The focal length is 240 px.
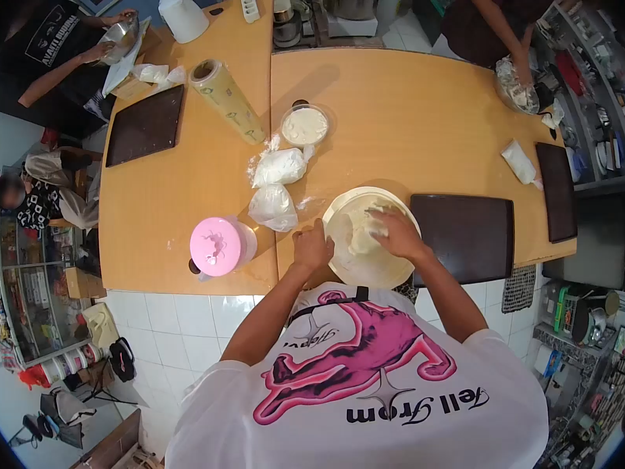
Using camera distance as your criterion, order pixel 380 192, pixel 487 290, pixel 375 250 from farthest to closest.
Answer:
pixel 487 290, pixel 375 250, pixel 380 192

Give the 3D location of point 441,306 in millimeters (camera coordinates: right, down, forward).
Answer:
(231, 128, 374)

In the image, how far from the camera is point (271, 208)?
53.2cm

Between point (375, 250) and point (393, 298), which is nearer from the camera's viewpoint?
point (393, 298)

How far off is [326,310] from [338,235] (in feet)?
0.771

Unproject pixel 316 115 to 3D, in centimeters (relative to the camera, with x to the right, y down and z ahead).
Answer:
(1.1, -30.9, 57.0)

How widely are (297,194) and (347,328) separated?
0.365 metres

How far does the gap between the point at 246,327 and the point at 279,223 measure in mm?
234

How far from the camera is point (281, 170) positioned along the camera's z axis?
54.8 centimetres

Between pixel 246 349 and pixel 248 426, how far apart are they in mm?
190

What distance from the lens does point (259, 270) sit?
599 mm

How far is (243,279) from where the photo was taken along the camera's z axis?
1.982ft

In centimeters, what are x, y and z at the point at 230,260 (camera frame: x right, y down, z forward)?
(-16.4, 5.1, 45.8)

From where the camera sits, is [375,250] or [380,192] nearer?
[380,192]

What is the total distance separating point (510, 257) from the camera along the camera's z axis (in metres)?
0.548

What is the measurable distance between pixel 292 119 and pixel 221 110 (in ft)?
0.753

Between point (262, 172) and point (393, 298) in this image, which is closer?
point (393, 298)

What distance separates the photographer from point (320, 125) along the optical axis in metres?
0.565

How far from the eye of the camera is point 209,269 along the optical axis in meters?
0.465

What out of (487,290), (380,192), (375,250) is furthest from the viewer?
(487,290)

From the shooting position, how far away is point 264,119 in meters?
0.602

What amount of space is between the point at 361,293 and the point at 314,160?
0.348 meters

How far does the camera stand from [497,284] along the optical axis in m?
1.227
